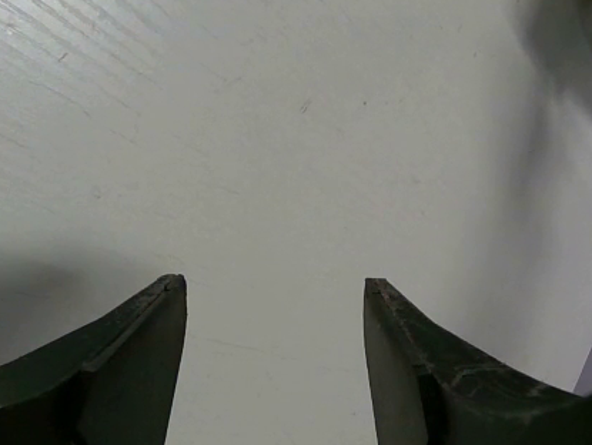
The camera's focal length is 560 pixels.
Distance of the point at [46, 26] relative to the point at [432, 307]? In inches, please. 11.6in.
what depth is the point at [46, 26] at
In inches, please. 6.4in.
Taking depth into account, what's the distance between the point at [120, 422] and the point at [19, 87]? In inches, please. 4.4in.
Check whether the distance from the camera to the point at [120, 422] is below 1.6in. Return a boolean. False
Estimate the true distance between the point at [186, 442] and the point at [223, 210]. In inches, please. 4.2in.
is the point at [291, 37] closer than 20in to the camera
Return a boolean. True
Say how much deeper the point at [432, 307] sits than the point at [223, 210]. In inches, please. 6.0in.
